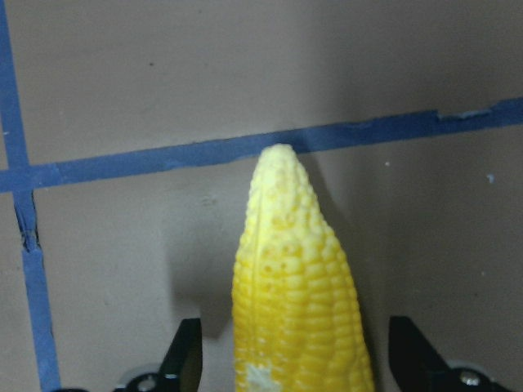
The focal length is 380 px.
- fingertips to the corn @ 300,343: 4 cm
